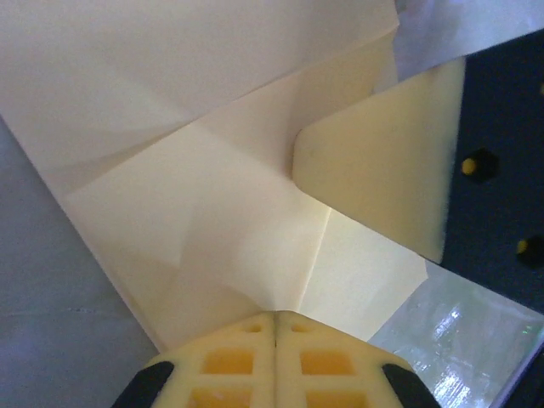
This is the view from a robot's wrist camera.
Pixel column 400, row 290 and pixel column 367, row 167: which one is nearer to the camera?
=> Pixel column 367, row 167
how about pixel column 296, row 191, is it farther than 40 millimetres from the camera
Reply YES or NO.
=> YES
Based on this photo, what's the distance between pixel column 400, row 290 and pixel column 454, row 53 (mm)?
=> Around 91 millimetres
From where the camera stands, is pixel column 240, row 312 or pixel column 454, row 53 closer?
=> Pixel column 240, row 312
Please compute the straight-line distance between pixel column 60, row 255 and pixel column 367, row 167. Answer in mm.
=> Around 62 millimetres
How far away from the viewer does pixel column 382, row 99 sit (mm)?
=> Around 65 millimetres
